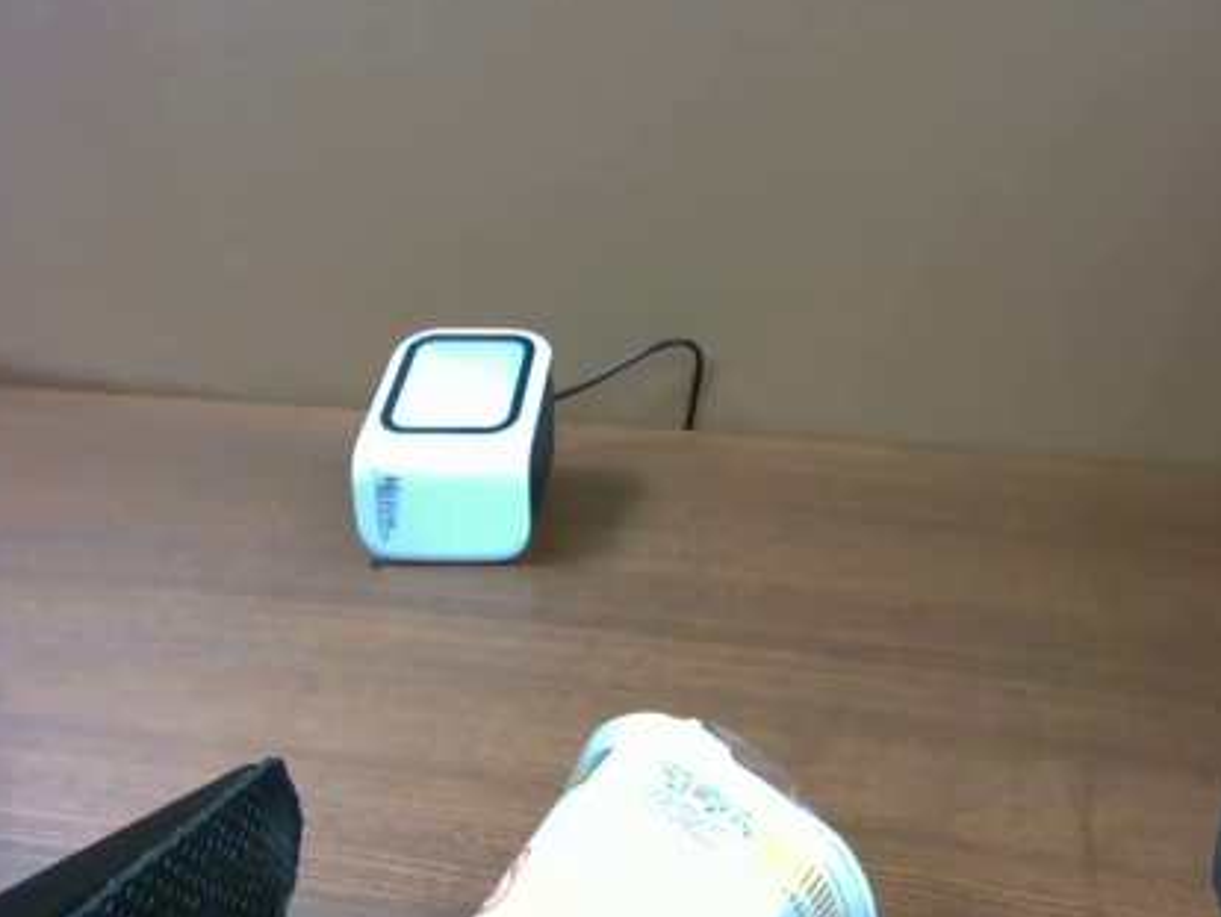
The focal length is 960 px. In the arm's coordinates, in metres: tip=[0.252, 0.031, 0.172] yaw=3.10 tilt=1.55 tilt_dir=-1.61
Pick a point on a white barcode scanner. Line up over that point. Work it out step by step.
White barcode scanner: at (455, 446)
Spot straight below the gripper: below the image
Gap right in the image ≈ -0.152 m
Gap up in the image ≈ 0.366 m
Image right, in the arm's axes = (cos(yaw), sin(yaw)) = (cos(3.10), sin(3.10)) = (-0.999, 0.042)
Image up, in the arm's axes = (-sin(yaw), cos(yaw)) = (-0.042, -0.999)
Move = gap right × image right + gap up × image up = -0.152 × (-0.999, 0.042) + 0.366 × (-0.042, -0.999) = (0.136, -0.372) m
Goal = tip + move = (0.252, 0.031) + (0.136, -0.372) = (0.388, -0.341) m
Distance to move = √(0.136² + (-0.372)²) = 0.396 m
Lined up before moving (within 0.02 m)? 0.396 ≥ 0.02, so no
